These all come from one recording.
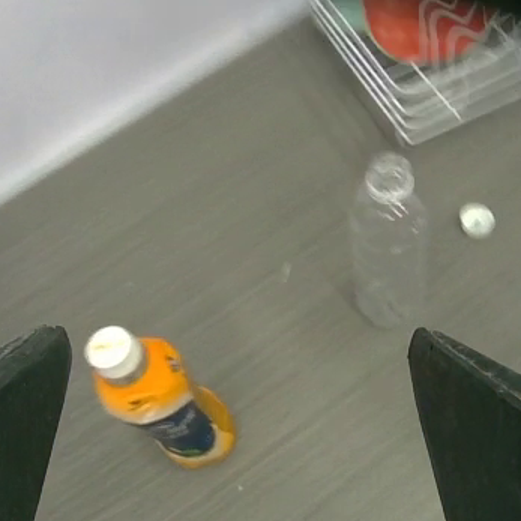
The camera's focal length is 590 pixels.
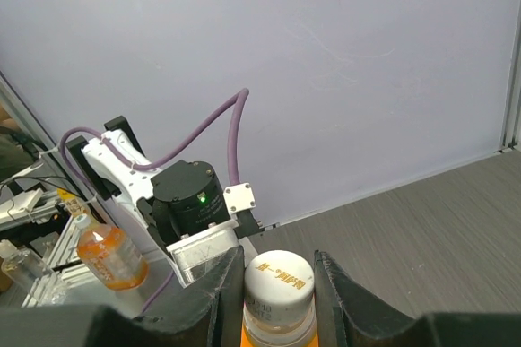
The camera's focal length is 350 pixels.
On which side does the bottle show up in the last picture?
left
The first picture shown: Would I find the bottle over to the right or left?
left
